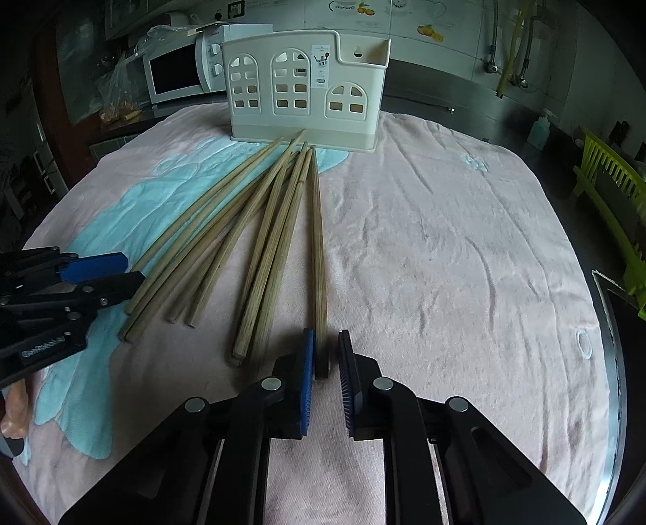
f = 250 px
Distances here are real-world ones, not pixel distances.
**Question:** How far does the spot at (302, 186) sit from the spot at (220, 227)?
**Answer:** about 7.7 centimeters

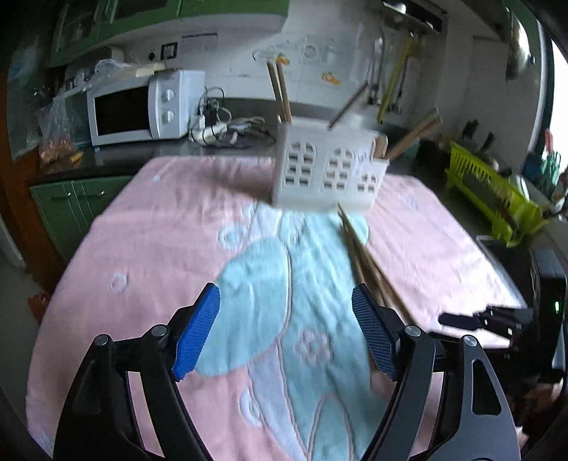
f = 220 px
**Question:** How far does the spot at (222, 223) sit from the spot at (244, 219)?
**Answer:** about 3.4 centimeters

